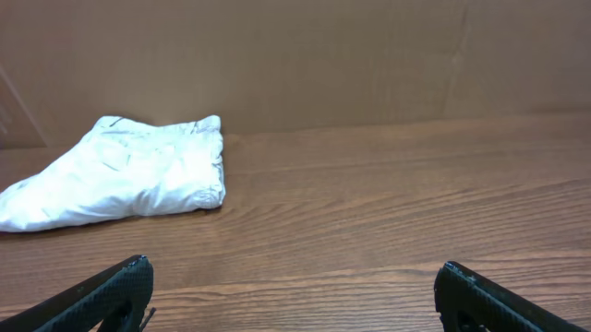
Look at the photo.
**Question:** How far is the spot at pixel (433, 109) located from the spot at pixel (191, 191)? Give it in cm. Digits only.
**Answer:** 50.3

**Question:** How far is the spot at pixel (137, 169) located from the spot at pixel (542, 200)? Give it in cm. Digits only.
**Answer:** 56.1

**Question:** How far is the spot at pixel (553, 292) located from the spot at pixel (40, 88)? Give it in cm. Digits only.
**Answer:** 79.4

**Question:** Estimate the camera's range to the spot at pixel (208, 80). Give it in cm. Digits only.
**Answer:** 55.2

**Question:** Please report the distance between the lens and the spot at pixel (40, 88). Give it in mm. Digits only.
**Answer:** 538

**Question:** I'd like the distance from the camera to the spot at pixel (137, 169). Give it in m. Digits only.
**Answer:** 0.438

